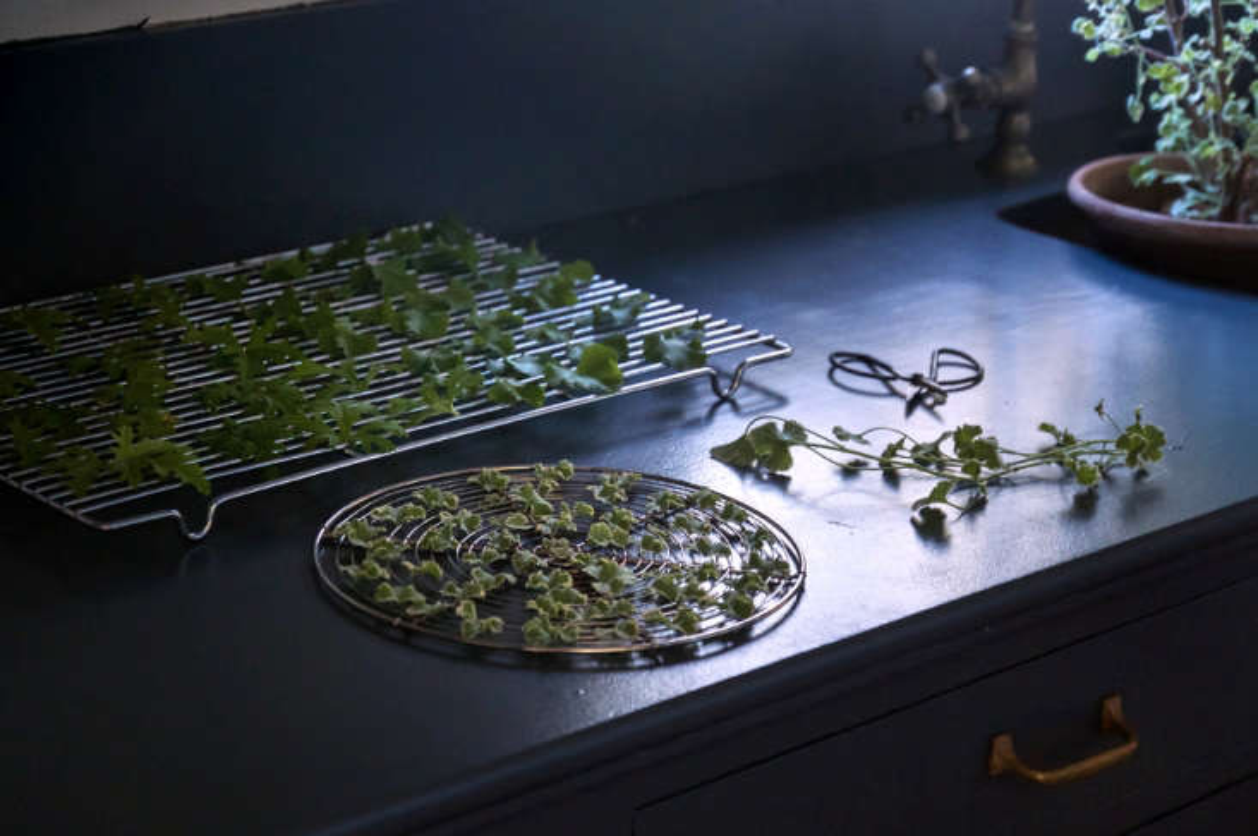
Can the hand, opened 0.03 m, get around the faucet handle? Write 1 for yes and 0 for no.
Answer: 0
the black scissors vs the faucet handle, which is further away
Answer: faucet handle
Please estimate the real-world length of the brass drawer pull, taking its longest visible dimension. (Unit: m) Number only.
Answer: 0.08
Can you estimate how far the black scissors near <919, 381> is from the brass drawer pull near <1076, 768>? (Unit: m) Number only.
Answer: 0.30
